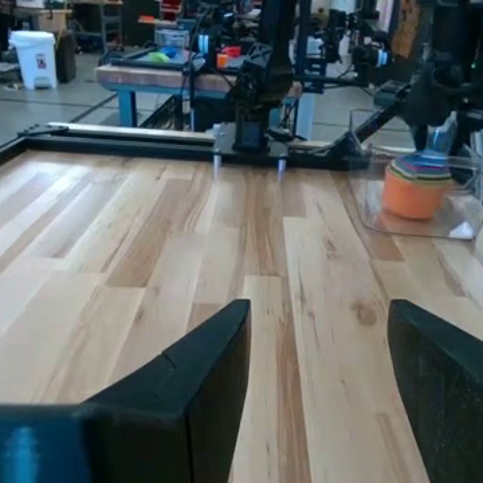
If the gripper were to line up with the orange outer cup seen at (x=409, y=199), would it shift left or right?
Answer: right
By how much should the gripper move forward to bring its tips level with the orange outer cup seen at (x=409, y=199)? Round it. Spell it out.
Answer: forty-one centimetres
